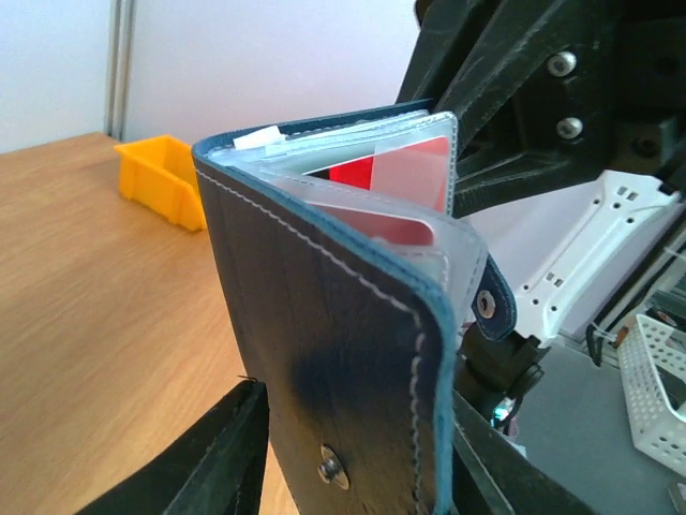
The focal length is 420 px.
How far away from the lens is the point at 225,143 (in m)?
0.093

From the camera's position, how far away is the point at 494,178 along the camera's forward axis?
0.437 feet

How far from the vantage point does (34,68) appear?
0.643 meters

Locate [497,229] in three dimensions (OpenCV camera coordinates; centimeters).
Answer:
(28.1, -4.5, 74.4)

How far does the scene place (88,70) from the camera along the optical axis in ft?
2.416

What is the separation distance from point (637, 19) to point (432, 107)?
0.191 feet

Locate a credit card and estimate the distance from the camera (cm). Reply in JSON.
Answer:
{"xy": [391, 172], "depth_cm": 10.4}

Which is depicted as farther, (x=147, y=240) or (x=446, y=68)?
(x=147, y=240)

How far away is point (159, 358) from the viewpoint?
0.448m

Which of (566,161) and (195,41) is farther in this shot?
(195,41)

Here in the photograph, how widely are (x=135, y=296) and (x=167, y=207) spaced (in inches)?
7.28

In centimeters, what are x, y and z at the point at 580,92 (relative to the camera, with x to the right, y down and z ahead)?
(7.0, -4.7, 12.0)

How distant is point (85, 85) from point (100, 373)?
581mm

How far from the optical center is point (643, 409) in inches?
23.77

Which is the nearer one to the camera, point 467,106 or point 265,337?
point 265,337

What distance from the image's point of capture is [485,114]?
0.115 m

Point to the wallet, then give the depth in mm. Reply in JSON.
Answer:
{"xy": [322, 322], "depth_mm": 66}

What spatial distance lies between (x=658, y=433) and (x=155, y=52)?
99.8 cm

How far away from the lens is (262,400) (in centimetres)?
9.0
